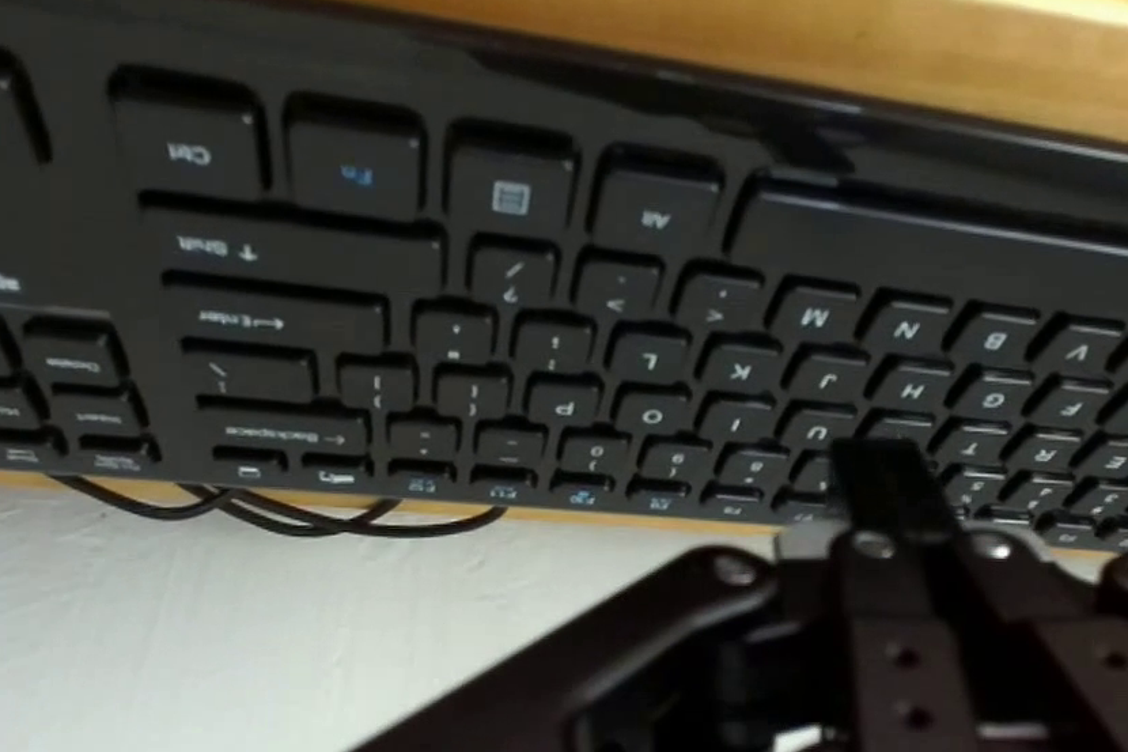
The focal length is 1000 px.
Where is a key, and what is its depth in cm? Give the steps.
Pixel: (741, 365)
Edge pixels: (705, 364), (780, 370)
Size in the image = √((780 - 705)² + (370 - 364)²) = 75 px
Real size ≈ 1.5 cm
Depth = focal length · real size / size in the image = 1000 · 1.5 / 75 = 20.0 cm
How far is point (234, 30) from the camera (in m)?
0.138
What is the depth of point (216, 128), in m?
0.147
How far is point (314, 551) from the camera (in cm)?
34.1
